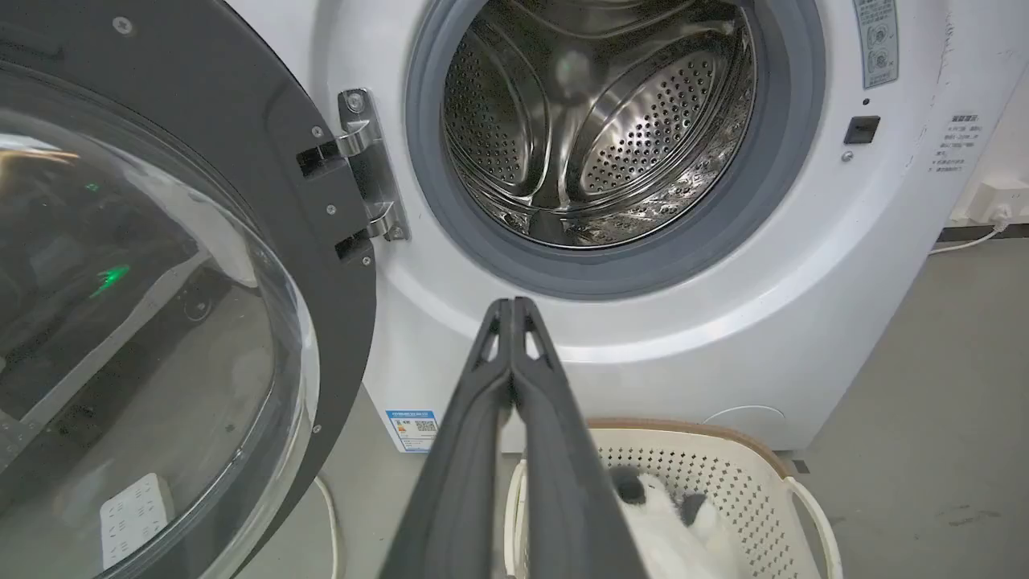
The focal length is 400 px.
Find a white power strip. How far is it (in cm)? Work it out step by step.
Location: (137, 513)
Endpoints: (115, 496), (146, 542)
Span in pixels = √((146 − 115)² + (542 − 496)²) = 55 px
Real span ≈ 4.2 cm
Distance from the camera = focal length × real span / span in pixels = 400 × 4.2 / 55 = 30.5 cm
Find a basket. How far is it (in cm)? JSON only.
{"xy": [709, 461], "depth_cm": 50.7}
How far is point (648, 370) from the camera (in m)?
0.48
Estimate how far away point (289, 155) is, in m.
0.29
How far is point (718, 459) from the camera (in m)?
0.50
